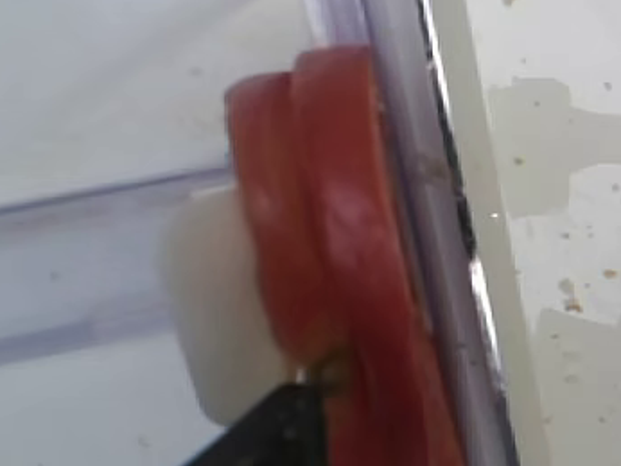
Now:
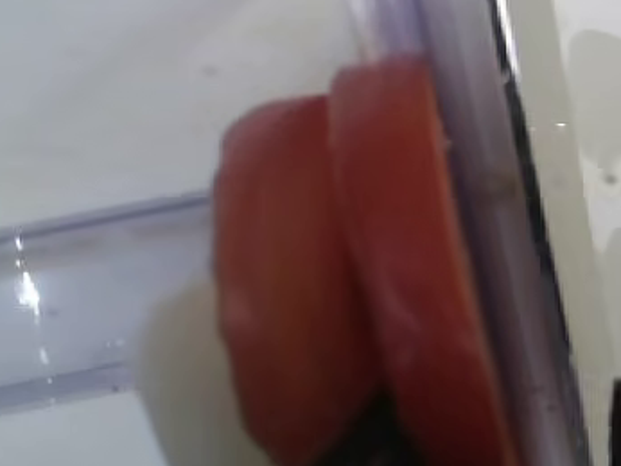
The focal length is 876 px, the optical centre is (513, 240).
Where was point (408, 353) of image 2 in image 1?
[356, 240]
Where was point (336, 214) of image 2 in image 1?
[304, 141]
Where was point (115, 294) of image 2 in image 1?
[108, 259]
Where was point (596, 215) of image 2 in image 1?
[508, 191]
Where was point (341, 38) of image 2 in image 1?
[303, 46]
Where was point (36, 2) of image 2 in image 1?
[59, 14]
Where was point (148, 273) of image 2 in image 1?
[137, 240]
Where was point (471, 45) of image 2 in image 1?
[406, 53]
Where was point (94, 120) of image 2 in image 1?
[99, 111]
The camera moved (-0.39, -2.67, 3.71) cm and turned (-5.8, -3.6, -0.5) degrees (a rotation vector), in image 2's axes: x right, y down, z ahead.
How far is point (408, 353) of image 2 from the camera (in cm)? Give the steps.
In image 1: (356, 240)
Lens distortion: small
Without the rotation = (356, 240) rotated by (5.8, 3.6, 0.5) degrees = (412, 150)
Parallax in y = 150 - 353 = -203 px
Pixels from centre = 150 - 240 = -90 px
Depth = (focal length * move down - pixels from centre * move ahead) / parallax = (876 * (-2.67) - (-90) * 3.71) / (-203) = (-2338.92 - (-333.9)) / (-203) = -2005.02 / (-203) = 9.9 cm
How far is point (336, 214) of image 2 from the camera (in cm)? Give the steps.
In image 1: (304, 141)
Lens distortion: small
Without the rotation = (304, 141) rotated by (5.8, 3.6, 0.5) degrees = (360, 50)
Parallax in y = 50 - 214 = -164 px
Pixels from centre = 50 - 240 = -190 px
Depth = (focal length * move down - pixels from centre * move ahead) / parallax = (876 * (-2.67) - (-190) * 3.71) / (-164) = (-2338.92 - (-704.9)) / (-164) = -1634.02 / (-164) = 10.0 cm
